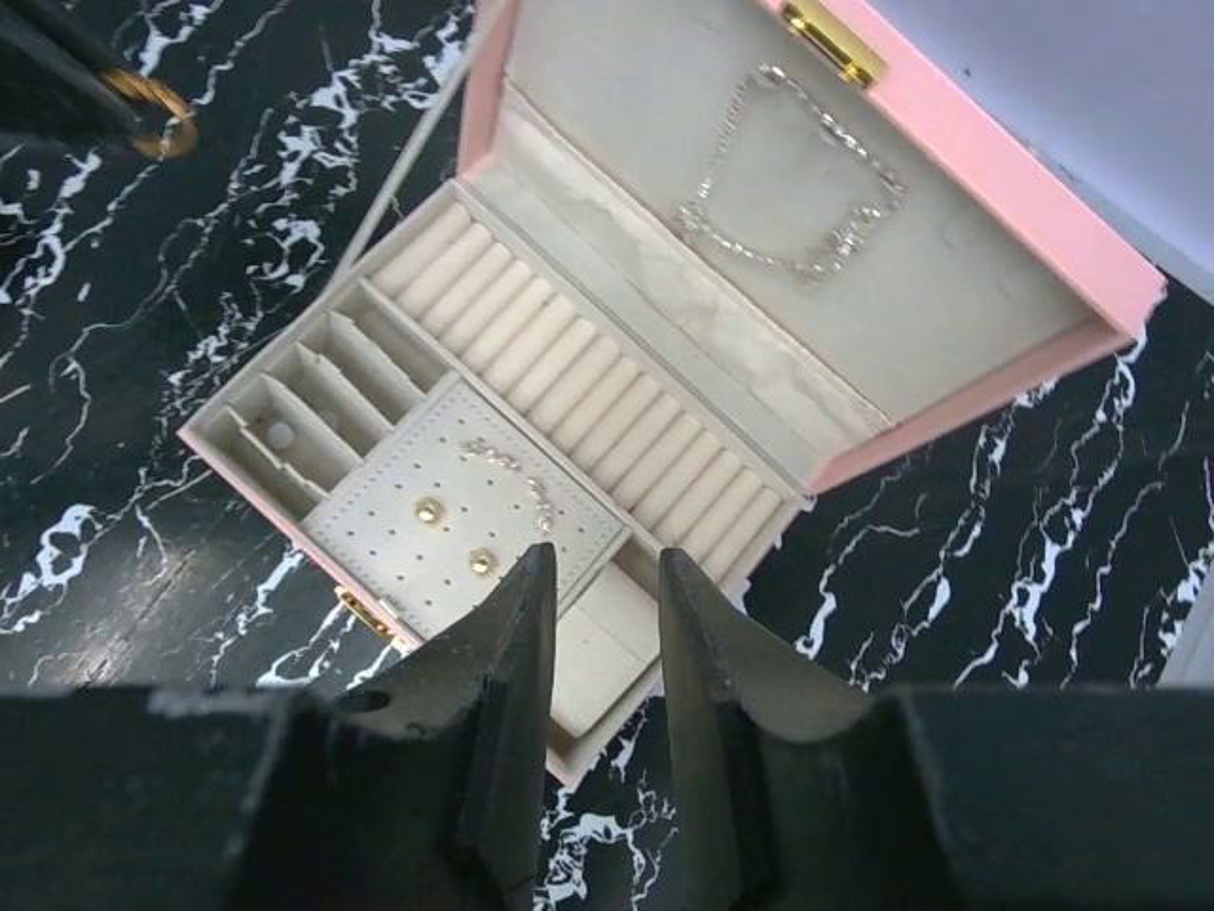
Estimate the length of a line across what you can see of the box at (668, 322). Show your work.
Actual size ≈ 28.2 cm
Endpoints: (384, 631), (916, 53)
Size in the image = √((916 - 384)² + (631 - 53)²) = 786 px
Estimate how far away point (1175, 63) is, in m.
0.423
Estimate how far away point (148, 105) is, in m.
0.172
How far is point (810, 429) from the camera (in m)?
0.347
